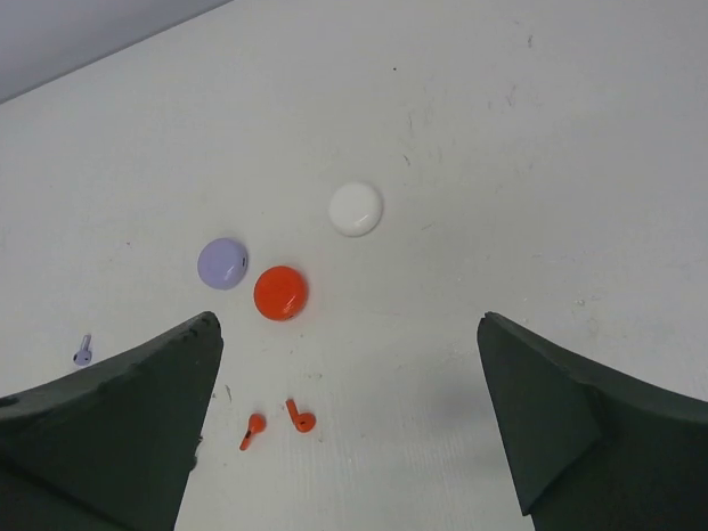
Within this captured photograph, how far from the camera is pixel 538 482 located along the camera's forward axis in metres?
0.102

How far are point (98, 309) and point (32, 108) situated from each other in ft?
1.187

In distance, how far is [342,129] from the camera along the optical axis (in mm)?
437

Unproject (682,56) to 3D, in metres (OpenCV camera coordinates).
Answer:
(0.258, -0.165, 0.347)

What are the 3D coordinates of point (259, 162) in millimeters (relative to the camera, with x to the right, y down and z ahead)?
(-98, -107, 461)

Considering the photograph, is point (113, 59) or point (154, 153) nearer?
point (154, 153)

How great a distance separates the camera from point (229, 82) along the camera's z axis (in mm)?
509

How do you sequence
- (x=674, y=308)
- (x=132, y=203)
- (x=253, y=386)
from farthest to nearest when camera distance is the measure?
(x=132, y=203), (x=253, y=386), (x=674, y=308)

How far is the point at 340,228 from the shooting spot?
15.44 inches

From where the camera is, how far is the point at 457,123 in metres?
0.397

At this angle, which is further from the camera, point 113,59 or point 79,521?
point 113,59

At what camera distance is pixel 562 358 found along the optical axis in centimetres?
10.2

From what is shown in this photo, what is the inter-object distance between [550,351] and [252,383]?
0.330 m

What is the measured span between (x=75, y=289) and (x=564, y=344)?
1.656ft

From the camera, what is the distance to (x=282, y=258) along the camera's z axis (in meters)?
0.420

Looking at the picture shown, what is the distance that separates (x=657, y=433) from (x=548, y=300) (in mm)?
286

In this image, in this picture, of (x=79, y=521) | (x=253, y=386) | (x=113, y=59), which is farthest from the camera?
(x=113, y=59)

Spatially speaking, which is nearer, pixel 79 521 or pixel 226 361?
pixel 79 521

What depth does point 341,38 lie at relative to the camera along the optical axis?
0.471m

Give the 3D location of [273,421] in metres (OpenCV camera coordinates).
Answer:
(-0.069, 0.133, 0.378)

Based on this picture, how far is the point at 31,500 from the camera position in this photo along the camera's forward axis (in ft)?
0.209

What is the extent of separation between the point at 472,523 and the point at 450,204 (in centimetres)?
24.3

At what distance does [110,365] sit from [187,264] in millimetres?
380
